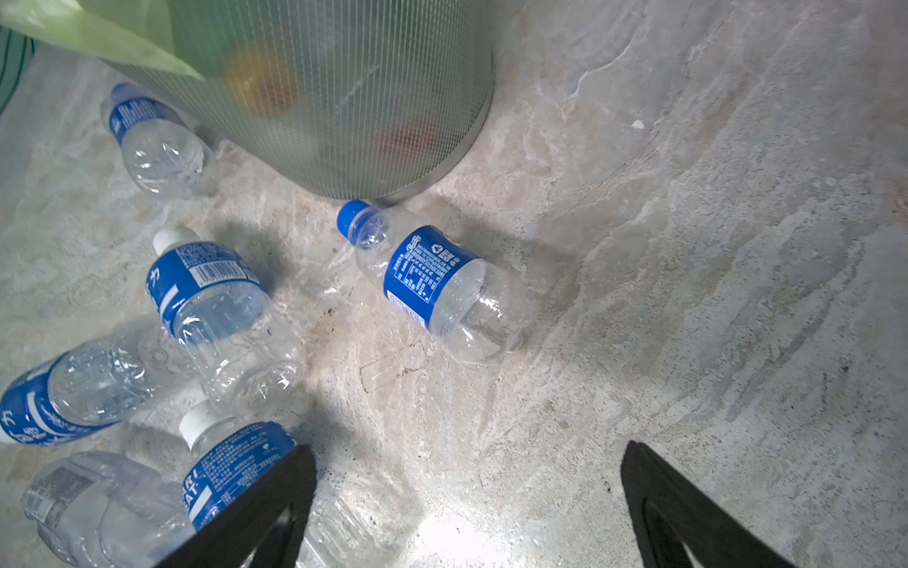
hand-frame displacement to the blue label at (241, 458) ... left 5 in; down 3 in; forward 3 in
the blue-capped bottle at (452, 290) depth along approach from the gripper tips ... 4 in
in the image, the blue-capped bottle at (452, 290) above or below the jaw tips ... above
